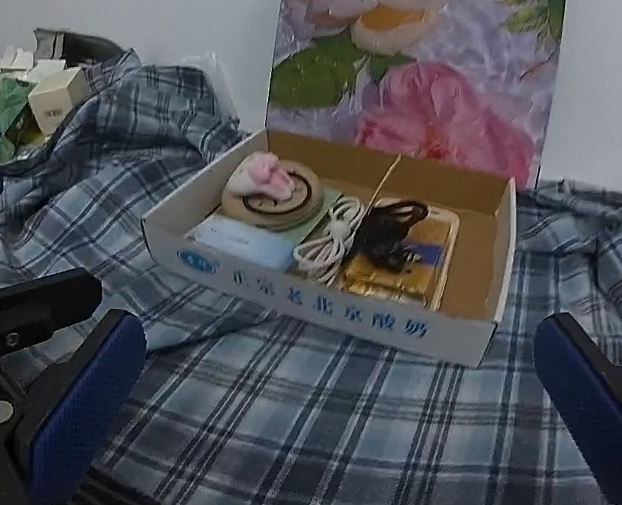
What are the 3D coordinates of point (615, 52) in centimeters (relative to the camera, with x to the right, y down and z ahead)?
(30.2, -18.7, 35.4)

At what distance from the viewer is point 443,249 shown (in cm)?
30.7

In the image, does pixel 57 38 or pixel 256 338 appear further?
pixel 57 38

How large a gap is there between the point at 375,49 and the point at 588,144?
0.808 ft

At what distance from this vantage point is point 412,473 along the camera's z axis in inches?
7.50

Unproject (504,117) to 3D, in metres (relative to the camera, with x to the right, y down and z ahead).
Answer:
(0.175, -0.118, 0.379)

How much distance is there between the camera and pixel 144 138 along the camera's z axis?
0.47 m

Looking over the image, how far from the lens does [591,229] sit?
326 millimetres

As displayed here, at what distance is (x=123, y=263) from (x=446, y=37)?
0.34m

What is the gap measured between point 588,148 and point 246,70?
1.370ft

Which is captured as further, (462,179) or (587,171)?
(587,171)

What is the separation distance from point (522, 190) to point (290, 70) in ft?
0.88

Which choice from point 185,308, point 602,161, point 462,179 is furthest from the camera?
point 602,161

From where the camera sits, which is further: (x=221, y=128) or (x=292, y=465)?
(x=221, y=128)

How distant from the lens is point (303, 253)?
1.015ft

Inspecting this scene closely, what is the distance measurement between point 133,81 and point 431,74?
12.56 inches

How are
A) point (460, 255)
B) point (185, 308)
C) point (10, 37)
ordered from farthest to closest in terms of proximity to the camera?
point (10, 37) → point (460, 255) → point (185, 308)

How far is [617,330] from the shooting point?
0.810 feet

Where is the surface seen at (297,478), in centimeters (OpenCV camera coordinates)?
(-0.7, 10.2, 19.0)

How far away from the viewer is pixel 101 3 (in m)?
0.60

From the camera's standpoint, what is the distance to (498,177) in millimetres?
358

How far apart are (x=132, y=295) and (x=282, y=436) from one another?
14.2cm

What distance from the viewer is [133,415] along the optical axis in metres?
0.21
